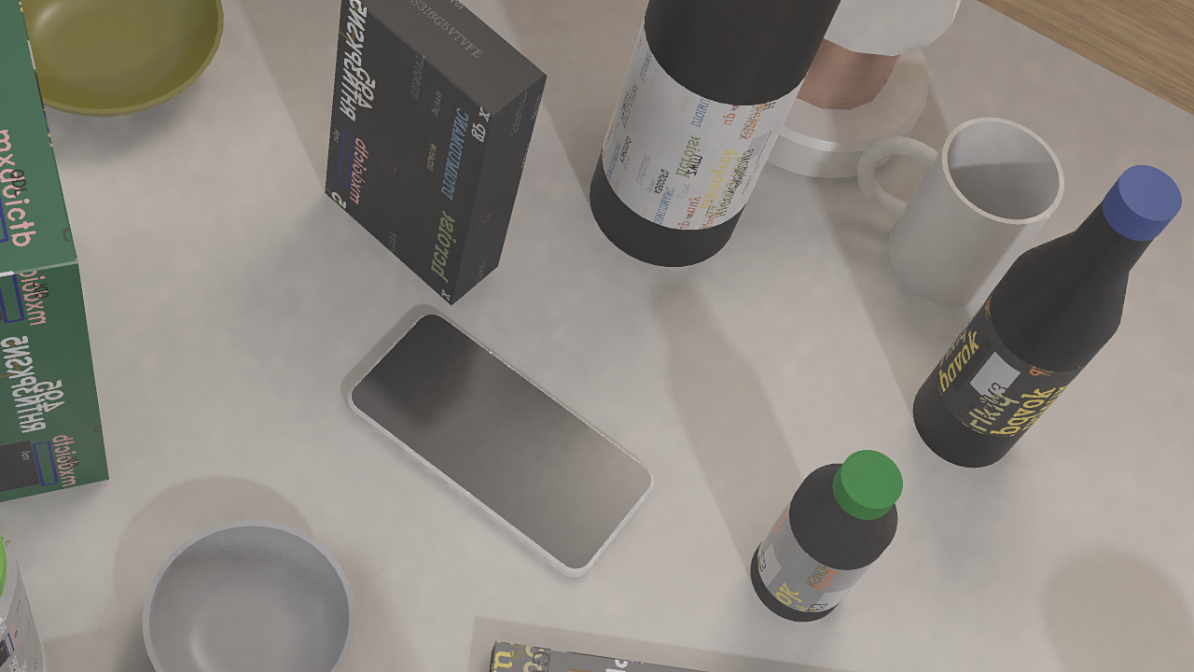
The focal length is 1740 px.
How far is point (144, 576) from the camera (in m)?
0.85
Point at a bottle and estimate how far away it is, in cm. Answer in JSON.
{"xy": [1041, 325], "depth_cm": 84.2}
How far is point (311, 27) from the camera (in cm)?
102.8
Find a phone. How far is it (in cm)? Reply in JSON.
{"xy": [501, 443], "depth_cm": 90.9}
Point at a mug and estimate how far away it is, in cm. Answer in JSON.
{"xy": [949, 227], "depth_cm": 95.9}
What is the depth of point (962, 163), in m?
1.00
